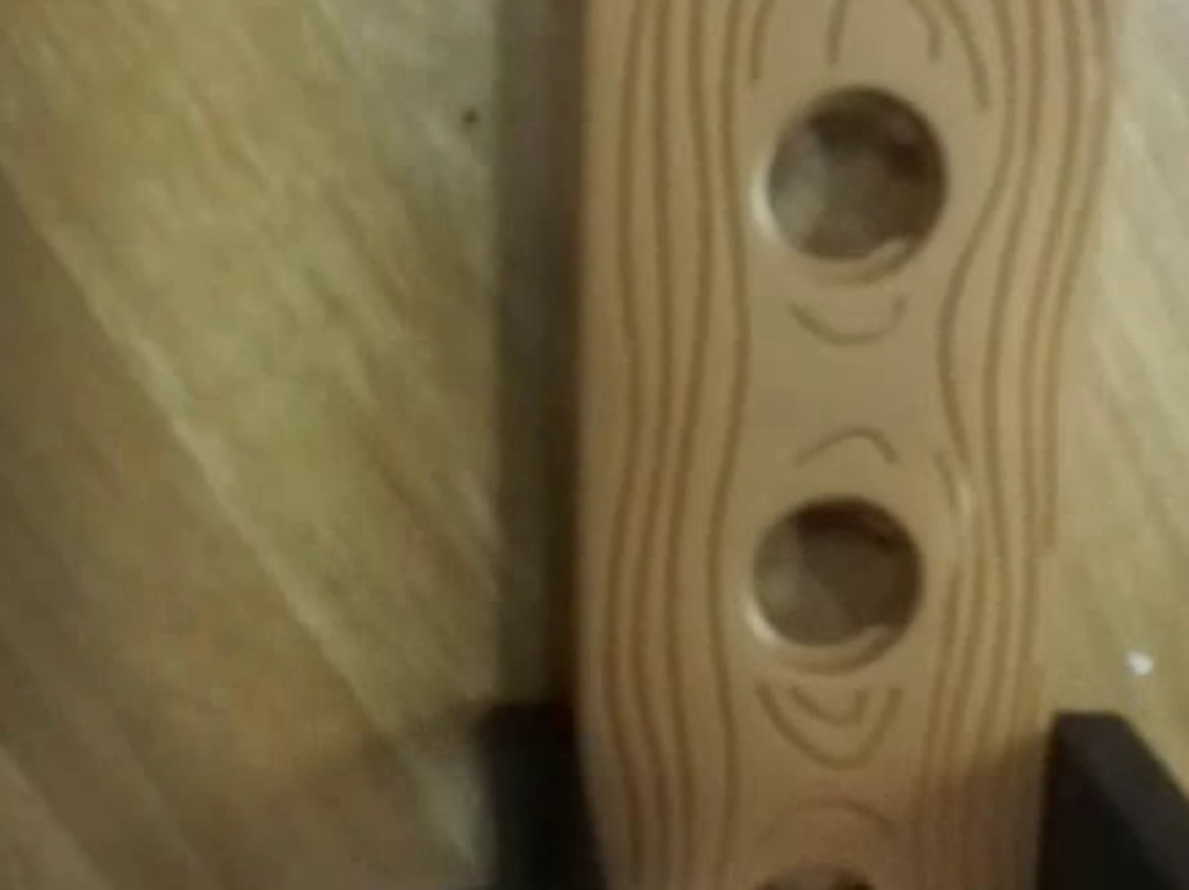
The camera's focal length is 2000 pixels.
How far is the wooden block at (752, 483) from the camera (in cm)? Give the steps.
Real span ≈ 3.6 cm
Edge pixels: (572, 468), (1054, 509)
Span in the image = sqrt((1054 - 572)^2 + (509 - 468)^2) = 484 px
Depth = focal length * real span / span in the image = 2000 * 3.6 / 484 = 14.9 cm
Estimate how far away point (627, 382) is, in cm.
14.4
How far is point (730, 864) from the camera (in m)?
0.155
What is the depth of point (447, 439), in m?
0.157
